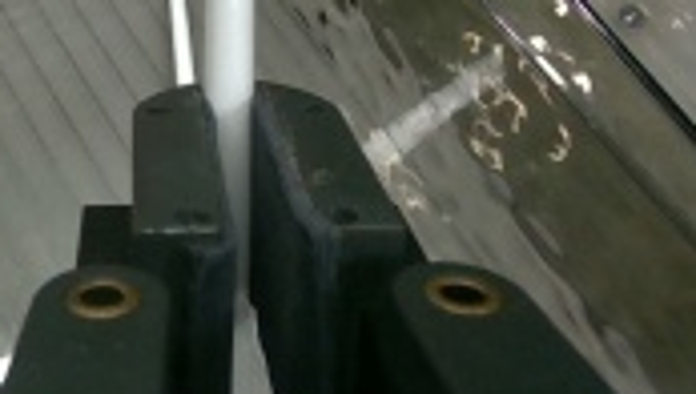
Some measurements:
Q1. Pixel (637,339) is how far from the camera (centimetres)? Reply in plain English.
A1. Pixel (637,339) sits about 22.3 cm away.

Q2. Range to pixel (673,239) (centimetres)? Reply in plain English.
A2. Looks like 19.6 cm.

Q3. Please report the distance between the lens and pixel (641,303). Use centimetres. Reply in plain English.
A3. It's about 21.5 cm away.

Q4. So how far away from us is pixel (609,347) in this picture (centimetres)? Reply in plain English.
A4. Around 23.5 cm.

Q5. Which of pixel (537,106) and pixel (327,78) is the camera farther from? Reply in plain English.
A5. Pixel (327,78) lies farther out.

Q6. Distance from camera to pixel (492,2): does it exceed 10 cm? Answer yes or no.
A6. yes

